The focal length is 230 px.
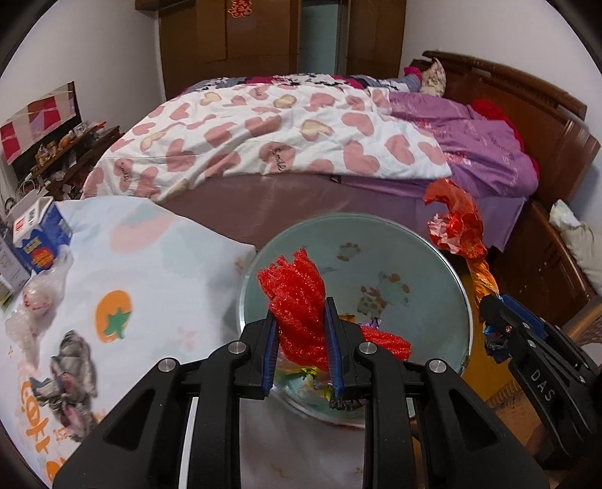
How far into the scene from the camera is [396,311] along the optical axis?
0.997ft

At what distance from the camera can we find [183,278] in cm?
18.1

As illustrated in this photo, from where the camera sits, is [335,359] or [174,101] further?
[174,101]

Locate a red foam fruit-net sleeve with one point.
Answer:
[297,301]

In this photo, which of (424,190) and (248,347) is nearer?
(248,347)

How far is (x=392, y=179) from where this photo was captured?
61.6 centimetres

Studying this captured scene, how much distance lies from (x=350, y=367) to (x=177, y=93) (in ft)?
13.755

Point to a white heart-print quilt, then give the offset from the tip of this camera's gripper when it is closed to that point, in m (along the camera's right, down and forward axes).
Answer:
(263, 138), offset (-0.111, -0.353, 0.492)

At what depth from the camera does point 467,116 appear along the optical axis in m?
0.877

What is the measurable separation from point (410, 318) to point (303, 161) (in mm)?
499

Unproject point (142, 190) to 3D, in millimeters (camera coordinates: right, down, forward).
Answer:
(-519, -187, 613)

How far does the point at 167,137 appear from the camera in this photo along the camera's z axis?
0.620 m

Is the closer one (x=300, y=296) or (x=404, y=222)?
(x=300, y=296)

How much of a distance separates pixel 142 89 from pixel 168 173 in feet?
10.661

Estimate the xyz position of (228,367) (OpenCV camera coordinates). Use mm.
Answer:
(-24, 39, 66)

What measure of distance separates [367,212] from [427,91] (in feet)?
4.611

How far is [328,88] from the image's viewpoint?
92.2cm

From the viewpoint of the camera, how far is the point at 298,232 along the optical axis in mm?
252

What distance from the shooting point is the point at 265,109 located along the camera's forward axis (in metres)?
0.787
